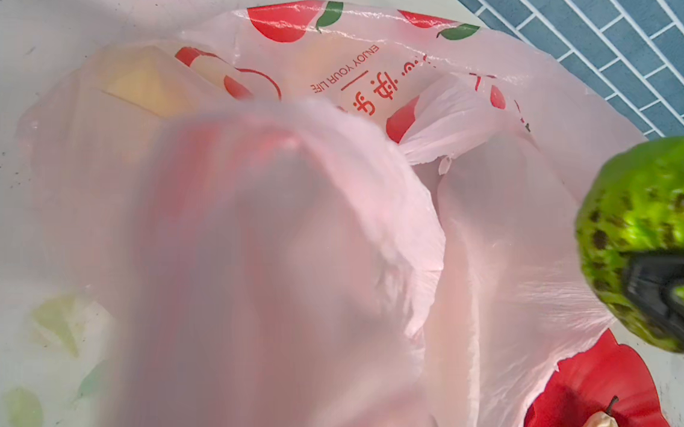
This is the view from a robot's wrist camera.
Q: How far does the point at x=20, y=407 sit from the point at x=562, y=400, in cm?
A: 40.0
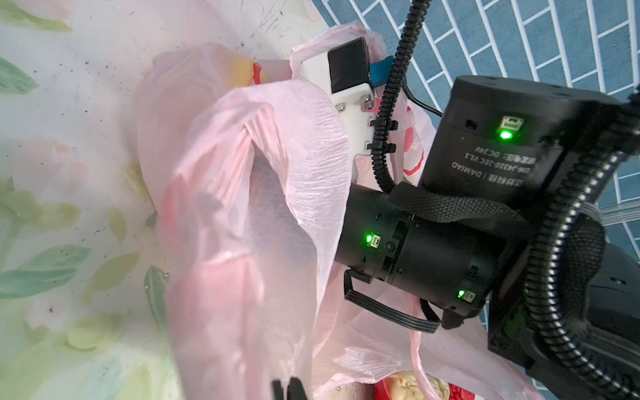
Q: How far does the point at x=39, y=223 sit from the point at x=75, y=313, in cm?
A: 5.9
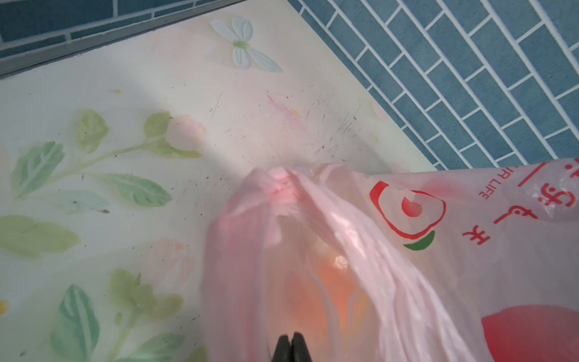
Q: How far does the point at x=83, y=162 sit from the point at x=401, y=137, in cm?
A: 57.0
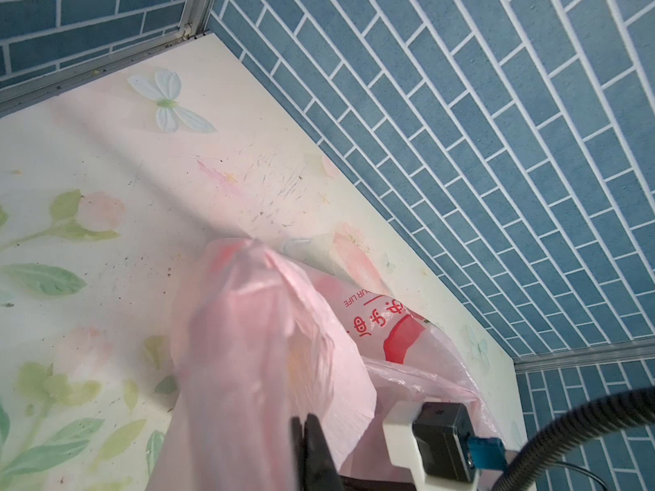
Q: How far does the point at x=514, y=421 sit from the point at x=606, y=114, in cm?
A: 66.0
